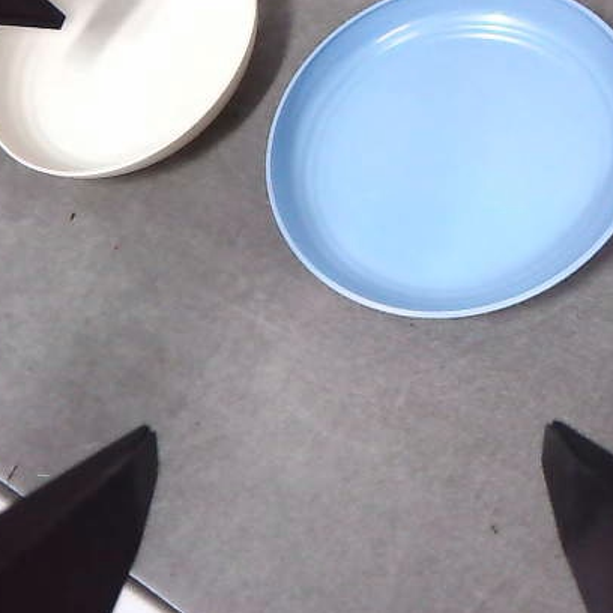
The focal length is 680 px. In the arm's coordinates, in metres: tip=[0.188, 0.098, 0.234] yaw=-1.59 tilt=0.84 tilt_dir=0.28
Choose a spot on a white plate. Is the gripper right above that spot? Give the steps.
White plate: pixel (99, 96)
Going straight down, the gripper lands at: (490, 531)
Offset right in the image ≈ -0.235 m
Offset up in the image ≈ 0.273 m
Image right, in the arm's axes = (cos(yaw), sin(yaw)) = (cos(-1.59), sin(-1.59)) = (-0.019, -1.000)
Image up, in the arm's axes = (-sin(yaw), cos(yaw)) = (1.000, -0.019)
Move = offset right × image right + offset up × image up = -0.235 × (-0.019, -1.000) + 0.273 × (1.000, -0.019) = (0.277, 0.230) m
Goal = tip + move = (0.188, 0.098) + (0.277, 0.230) = (0.465, 0.328) m
Distance to move = √(0.277² + 0.230²) = 0.360 m
Lined up (within 0.02 m)? 0.360 ≥ 0.02, so no
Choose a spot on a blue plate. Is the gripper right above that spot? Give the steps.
Blue plate: pixel (460, 141)
Going straight down, the gripper lands at: (490, 531)
Offset right in the image ≈ -0.001 m
Offset up in the image ≈ 0.200 m
Image right, in the arm's axes = (cos(yaw), sin(yaw)) = (cos(-1.59), sin(-1.59)) = (-0.019, -1.000)
Image up, in the arm's axes = (-sin(yaw), cos(yaw)) = (1.000, -0.019)
Move = offset right × image right + offset up × image up = -0.001 × (-0.019, -1.000) + 0.200 × (1.000, -0.019) = (0.200, -0.003) m
Goal = tip + move = (0.188, 0.098) + (0.200, -0.003) = (0.388, 0.095) m
Distance to move = √(0.200² + (-0.003)²) = 0.200 m
Lined up (within 0.02 m)? 0.200 ≥ 0.02, so no
